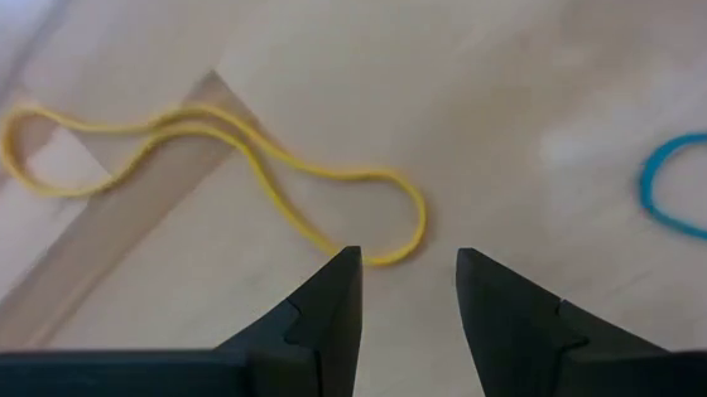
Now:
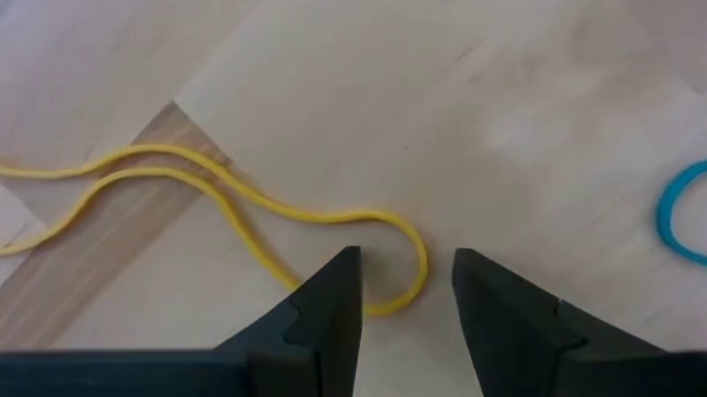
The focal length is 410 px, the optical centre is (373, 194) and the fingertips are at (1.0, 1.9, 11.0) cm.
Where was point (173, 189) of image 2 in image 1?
[212, 145]
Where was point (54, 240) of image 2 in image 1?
[115, 185]
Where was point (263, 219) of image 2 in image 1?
[284, 174]
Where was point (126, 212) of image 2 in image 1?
[173, 164]
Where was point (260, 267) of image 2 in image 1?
[282, 218]
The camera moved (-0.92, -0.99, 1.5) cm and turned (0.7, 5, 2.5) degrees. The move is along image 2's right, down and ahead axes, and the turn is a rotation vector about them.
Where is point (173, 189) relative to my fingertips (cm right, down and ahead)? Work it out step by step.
Match in image 1: (212, 145)
Lens distortion: small
With the camera's turn undone = (212, 145) rotated by (-0.7, -5, -2.5) degrees = (167, 156)
Parallax in y = 156 - 189 = -33 px
Pixels from centre = 156 - 194 = -38 px
Depth = (focal length * move down - pixels from centre * move ahead) / parallax = (410 * (-0.99) - (-38) * 1.5) / (-33) = (-405.9 - (-57)) / (-33) = -348.9 / (-33) = 10.6 cm
Right of the camera = (x - centre x) * depth / focal length = (173 - 373) * 10.6 / 410 = -5.2 cm
Down from the camera = (y - centre y) * depth / focal length = (189 - 194) * 10.6 / 410 = -0.1 cm
From the fingertips = (right, down, depth) - fingertips = (-5.2, -0.1, 10.6) - (1.0, 1.9, 11.0) = (-6.2, -2.0, -0.4) cm
If I closed now, would that point be between the fingertips? no
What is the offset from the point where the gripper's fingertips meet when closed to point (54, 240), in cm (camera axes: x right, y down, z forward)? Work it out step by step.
Match in image 1: (115, 185)
Lens distortion: small
With the camera's turn undone = (115, 185) rotated by (-0.7, -5, -2.5) degrees = (62, 202)
Parallax in y = 202 - 240 = -38 px
Pixels from centre = 202 - 194 = 8 px
Depth = (focal length * move down - pixels from centre * move ahead) / parallax = (410 * (-0.99) - 8 * 1.5) / (-38) = (-405.9 - 12) / (-38) = -417.9 / (-38) = 11.0 cm
Right of the camera ≈ -8.7 cm
Down from the camera ≈ 1.3 cm
From the fingertips = (right, down, depth) - fingertips = (-8.7, 1.3, 11.0) - (1.0, 1.9, 11.0) = (-9.7, -0.6, 0.0) cm
If I closed now, would that point be between the fingertips? no
